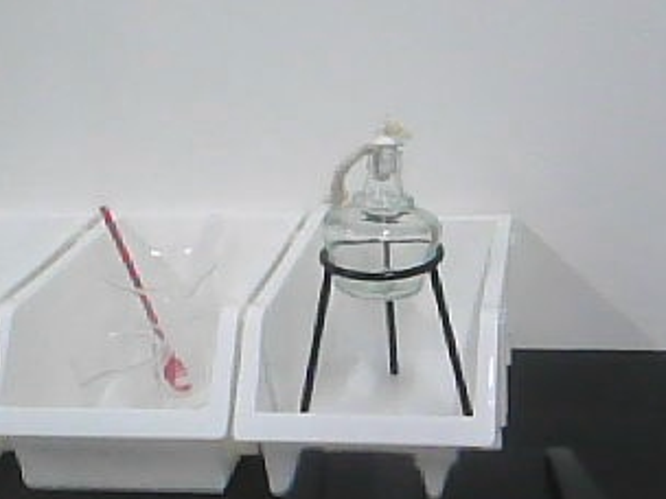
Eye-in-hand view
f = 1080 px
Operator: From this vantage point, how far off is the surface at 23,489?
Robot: 0.709 meters
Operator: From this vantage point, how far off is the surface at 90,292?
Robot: 0.772 meters
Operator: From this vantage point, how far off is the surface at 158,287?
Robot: 0.817 meters
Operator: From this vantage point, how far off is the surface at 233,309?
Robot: 0.669 meters
